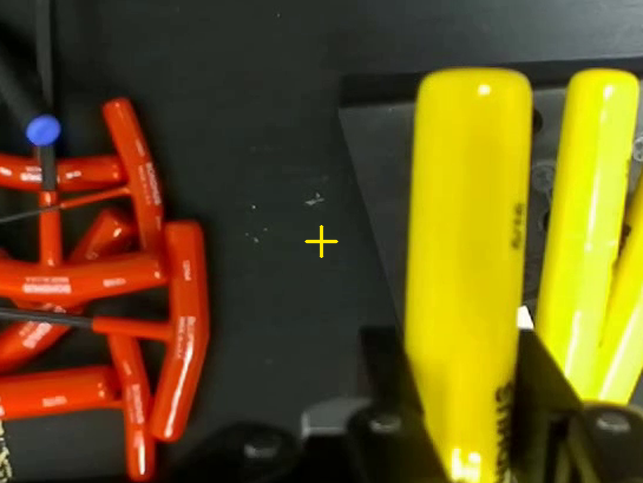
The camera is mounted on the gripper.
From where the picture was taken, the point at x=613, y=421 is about 12.8 cm away.
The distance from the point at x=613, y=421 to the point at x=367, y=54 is 25.9 cm.
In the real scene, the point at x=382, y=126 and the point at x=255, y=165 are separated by 7.9 cm, point to point.
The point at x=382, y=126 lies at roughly 32.4 cm from the camera.
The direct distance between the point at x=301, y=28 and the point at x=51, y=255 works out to 14.5 cm.
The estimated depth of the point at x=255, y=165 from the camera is 38.2 cm.
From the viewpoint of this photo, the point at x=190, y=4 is 37.8 cm away.
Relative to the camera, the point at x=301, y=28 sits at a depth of 36.9 cm.
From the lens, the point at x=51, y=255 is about 37.2 cm away.
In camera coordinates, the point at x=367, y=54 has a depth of 36.4 cm.
